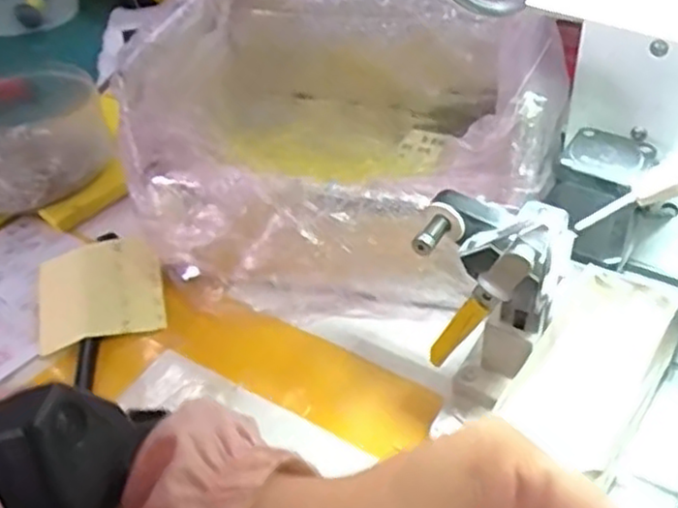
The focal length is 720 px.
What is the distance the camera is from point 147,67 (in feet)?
1.34

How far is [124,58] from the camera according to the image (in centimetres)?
40.8

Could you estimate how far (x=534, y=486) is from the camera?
19.1 cm

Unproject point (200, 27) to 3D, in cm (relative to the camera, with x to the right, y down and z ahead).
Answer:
(-9.1, -14.9, 47.1)

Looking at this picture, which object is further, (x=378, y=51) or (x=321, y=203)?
(x=378, y=51)

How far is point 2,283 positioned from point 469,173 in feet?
1.10

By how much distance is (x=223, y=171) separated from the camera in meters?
0.41

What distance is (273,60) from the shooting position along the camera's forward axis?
0.52 m

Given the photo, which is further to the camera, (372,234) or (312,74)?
(312,74)

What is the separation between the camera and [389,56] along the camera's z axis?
0.50m

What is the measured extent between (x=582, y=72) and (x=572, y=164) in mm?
57

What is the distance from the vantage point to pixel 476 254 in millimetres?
290

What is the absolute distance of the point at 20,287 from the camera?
509mm

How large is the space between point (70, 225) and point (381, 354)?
266 mm

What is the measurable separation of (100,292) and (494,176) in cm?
25.4

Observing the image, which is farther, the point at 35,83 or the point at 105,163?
the point at 35,83

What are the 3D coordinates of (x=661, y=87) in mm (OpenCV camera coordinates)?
(169, -87, 361)

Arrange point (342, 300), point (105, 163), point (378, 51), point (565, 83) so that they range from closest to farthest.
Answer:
point (565, 83)
point (342, 300)
point (378, 51)
point (105, 163)

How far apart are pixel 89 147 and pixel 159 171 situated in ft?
0.55

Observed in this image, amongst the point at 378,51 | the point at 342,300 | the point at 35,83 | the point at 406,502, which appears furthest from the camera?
the point at 35,83

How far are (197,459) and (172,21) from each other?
0.33 meters

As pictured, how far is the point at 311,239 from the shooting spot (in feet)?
1.33

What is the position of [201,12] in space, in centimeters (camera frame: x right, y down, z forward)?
(-9.1, -16.1, 47.3)
